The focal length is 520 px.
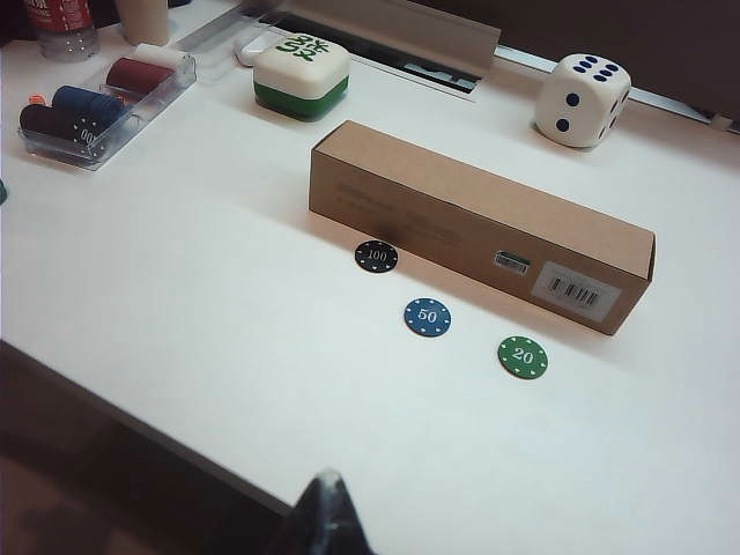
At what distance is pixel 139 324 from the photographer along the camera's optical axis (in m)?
0.391

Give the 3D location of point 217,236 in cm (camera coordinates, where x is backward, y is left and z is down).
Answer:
(-46.4, 14.0, -3.5)

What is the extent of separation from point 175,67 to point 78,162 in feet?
0.529

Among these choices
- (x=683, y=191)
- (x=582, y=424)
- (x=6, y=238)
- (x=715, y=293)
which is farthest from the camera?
(x=683, y=191)

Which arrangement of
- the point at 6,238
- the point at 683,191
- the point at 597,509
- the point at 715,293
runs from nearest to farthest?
the point at 597,509 → the point at 6,238 → the point at 715,293 → the point at 683,191

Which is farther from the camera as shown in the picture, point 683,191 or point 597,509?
point 683,191

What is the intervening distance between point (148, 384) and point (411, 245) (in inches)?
9.49

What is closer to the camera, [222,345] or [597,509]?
[597,509]

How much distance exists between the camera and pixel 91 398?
1.158 feet

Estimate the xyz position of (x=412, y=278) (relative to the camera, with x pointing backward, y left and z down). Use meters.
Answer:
(-0.458, -0.031, 0.002)

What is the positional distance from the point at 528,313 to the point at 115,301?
13.06 inches

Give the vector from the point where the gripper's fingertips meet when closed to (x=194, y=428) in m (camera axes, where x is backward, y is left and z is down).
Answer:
(-0.247, 0.109, 0.062)

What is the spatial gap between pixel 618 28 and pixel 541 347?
1.633ft

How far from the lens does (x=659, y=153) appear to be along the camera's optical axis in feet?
2.148

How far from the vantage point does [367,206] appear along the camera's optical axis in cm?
46.8

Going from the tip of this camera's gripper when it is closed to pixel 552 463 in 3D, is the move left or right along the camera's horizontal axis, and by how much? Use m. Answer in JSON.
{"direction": "right", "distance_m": 0.127}

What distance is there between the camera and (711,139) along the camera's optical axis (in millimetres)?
695

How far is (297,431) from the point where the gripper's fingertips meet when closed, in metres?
0.265

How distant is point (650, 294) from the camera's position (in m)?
0.481

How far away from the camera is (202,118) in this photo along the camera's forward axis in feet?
1.921

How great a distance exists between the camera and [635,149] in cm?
65.2

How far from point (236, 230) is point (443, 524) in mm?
295

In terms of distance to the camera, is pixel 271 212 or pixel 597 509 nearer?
pixel 597 509

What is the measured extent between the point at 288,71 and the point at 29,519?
0.821m

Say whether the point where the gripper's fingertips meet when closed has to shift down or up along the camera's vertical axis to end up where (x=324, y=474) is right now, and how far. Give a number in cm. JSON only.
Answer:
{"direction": "down", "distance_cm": 8.0}

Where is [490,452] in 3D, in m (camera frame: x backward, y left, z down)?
(-0.356, -0.077, 0.119)

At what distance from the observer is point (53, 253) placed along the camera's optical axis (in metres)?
0.428
